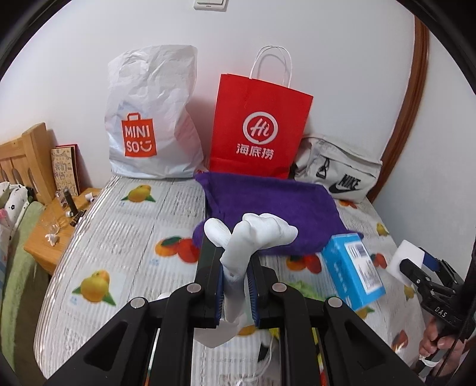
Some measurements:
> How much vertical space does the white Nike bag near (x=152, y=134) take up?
As it sits, the white Nike bag near (x=152, y=134) is 302 millimetres tall.
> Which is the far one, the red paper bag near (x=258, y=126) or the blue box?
Of the red paper bag near (x=258, y=126) and the blue box, the more remote from the camera is the red paper bag.
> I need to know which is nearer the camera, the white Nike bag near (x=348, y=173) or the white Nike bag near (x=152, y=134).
Looking at the white Nike bag near (x=348, y=173) and the white Nike bag near (x=152, y=134), the camera sits closer to the white Nike bag near (x=152, y=134).
